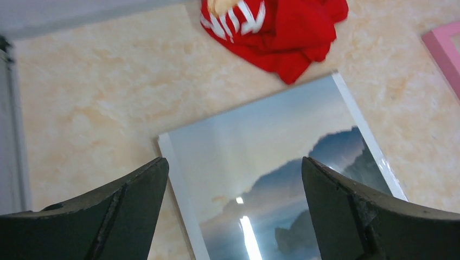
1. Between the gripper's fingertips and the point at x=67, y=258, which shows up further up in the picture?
The gripper's fingertips
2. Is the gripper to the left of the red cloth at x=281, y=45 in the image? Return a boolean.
True
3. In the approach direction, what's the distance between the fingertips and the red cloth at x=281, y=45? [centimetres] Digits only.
21.3
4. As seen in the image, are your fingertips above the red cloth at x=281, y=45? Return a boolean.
False
